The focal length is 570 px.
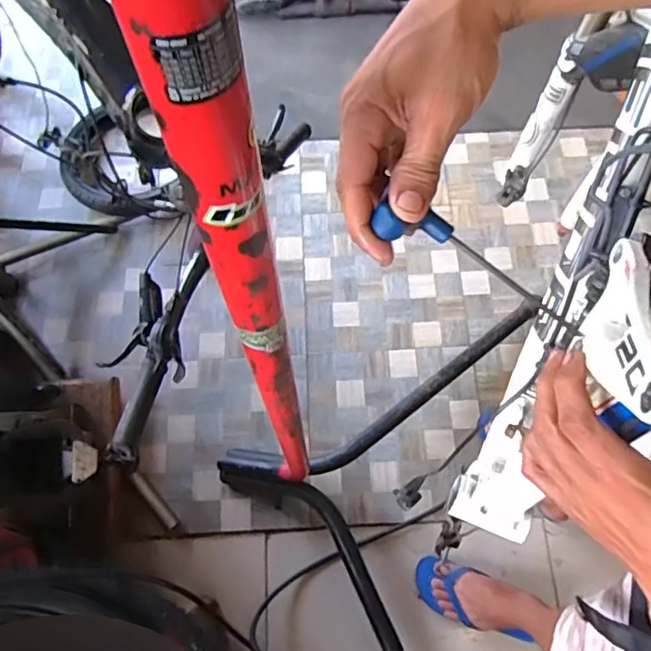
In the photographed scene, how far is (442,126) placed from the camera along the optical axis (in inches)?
11.82

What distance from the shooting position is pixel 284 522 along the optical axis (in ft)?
4.020

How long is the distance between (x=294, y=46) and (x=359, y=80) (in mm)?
1591

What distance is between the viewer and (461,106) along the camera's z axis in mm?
297

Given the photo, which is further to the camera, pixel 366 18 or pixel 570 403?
pixel 366 18

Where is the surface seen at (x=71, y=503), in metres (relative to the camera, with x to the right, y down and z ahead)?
(-0.495, 0.348, 1.110)

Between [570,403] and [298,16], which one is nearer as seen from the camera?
[570,403]

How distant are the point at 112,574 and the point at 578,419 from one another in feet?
2.345

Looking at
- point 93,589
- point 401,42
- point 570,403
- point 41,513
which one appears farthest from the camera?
point 41,513

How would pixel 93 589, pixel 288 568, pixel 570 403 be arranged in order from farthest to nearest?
pixel 288 568 → pixel 93 589 → pixel 570 403

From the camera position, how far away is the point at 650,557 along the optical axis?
0.330 m

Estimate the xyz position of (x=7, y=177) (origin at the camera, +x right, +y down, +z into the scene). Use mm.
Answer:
(-878, -408, 1568)

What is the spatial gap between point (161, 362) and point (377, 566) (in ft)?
2.238

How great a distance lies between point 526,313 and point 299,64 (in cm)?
101.8

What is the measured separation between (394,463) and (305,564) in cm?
28.7

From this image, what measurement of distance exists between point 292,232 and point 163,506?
2.421 ft

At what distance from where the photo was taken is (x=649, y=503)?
31.2cm

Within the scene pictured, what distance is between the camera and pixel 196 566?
3.937 ft

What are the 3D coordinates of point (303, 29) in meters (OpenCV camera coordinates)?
(-0.066, -0.906, 1.740)

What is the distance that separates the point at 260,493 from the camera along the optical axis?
122.2 centimetres

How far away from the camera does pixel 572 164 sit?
1540 mm

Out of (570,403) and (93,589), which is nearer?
(570,403)

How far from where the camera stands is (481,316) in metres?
1.383
